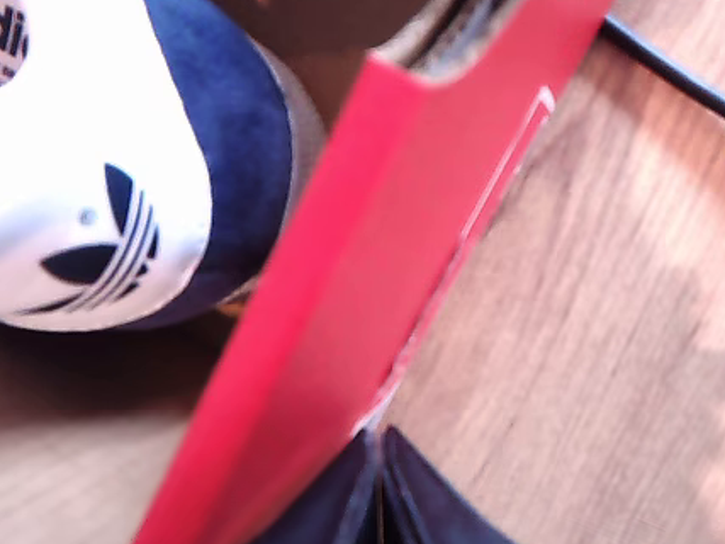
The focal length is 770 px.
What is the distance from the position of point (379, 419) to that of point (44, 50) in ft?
0.379

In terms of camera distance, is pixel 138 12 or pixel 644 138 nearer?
pixel 138 12

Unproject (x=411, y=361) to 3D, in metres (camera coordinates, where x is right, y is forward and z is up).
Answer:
(0.012, 0.184, -0.022)

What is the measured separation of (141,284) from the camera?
0.122 meters

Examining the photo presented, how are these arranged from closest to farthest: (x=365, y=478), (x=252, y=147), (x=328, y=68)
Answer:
(x=365, y=478) < (x=252, y=147) < (x=328, y=68)

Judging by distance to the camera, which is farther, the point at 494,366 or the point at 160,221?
the point at 494,366

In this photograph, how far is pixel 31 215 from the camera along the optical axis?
0.102 meters

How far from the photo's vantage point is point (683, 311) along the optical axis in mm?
166

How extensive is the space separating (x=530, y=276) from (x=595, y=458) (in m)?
0.044

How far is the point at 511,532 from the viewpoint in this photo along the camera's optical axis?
18.1 cm

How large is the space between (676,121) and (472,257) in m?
0.052

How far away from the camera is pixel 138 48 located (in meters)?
0.114

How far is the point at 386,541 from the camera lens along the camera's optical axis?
0.374 feet

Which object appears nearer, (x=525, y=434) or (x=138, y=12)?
(x=138, y=12)

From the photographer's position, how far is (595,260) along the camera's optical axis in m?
0.171

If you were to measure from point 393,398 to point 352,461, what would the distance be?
7.2 centimetres

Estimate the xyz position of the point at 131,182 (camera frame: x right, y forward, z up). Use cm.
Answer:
(-3.3, 11.2, 1.3)

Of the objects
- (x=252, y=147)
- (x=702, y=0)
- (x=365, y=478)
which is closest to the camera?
(x=365, y=478)

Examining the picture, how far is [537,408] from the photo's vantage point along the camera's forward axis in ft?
0.580

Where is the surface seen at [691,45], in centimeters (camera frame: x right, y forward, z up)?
(6.9, 16.2, 4.7)

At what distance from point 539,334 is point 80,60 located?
0.114 m

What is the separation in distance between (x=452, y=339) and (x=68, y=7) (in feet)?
0.361

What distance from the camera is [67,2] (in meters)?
0.106
